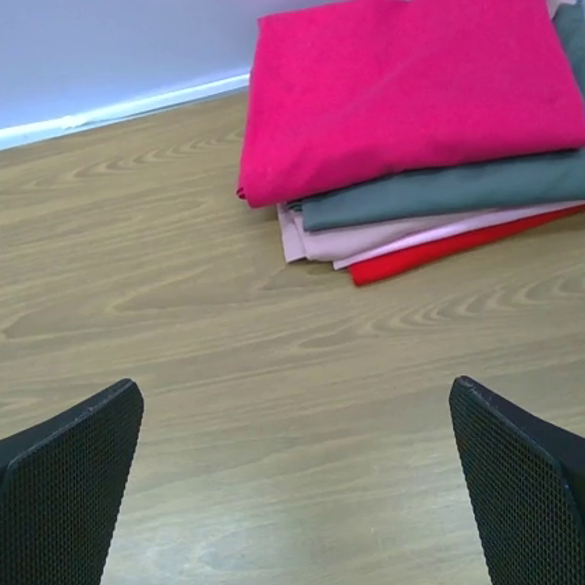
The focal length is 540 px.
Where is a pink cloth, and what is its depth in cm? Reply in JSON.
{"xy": [372, 86], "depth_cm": 41.2}
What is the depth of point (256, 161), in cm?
40.9
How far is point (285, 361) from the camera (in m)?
0.414
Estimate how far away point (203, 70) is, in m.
0.564
